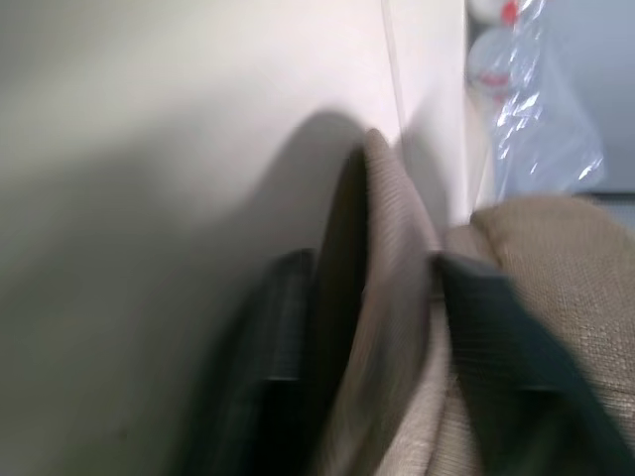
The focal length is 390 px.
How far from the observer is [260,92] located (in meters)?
0.086

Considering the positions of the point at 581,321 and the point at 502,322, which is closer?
the point at 502,322

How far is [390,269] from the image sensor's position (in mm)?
85

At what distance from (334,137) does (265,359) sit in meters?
0.065

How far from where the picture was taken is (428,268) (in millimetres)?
93

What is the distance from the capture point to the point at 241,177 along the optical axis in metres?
0.083

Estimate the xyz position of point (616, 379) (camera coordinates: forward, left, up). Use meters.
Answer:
(0.090, -0.071, -0.033)

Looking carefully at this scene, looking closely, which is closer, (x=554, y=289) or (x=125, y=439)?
(x=125, y=439)

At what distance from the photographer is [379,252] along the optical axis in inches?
3.42

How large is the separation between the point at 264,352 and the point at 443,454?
5.0cm

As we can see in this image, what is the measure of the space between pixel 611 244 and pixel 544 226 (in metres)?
0.020

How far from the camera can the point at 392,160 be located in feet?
0.360

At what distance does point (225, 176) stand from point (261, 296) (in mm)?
25

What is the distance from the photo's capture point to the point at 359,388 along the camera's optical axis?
74mm

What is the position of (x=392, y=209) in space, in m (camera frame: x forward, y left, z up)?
(0.093, -0.019, 0.007)

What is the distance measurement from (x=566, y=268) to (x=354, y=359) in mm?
79

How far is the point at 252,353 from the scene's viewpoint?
0.206 feet

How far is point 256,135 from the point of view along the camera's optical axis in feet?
0.282

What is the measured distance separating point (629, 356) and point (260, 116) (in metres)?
0.105

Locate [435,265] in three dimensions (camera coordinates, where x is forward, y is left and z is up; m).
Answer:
(0.091, -0.029, -0.006)

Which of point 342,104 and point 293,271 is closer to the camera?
point 293,271
